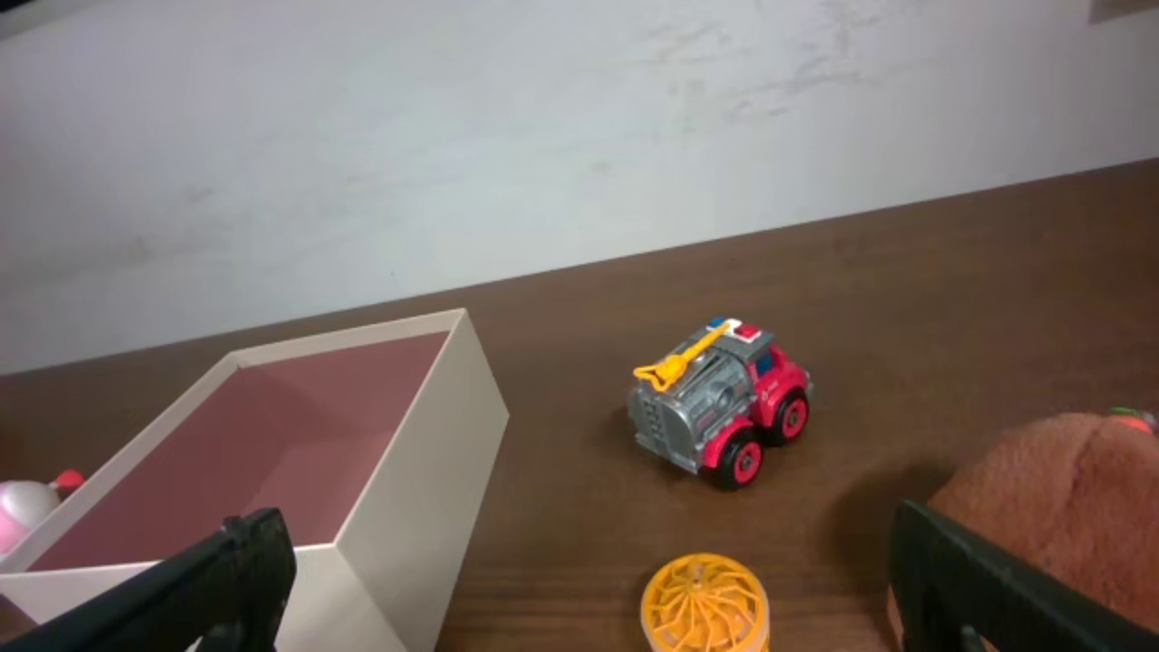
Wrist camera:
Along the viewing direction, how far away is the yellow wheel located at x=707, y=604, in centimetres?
23.8 centimetres.

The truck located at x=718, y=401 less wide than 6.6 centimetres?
No.

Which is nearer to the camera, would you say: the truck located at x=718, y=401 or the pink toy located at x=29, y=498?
The truck.

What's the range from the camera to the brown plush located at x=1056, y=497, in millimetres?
186 millimetres.

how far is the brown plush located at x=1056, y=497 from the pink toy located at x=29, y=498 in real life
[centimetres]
62.4 centimetres.

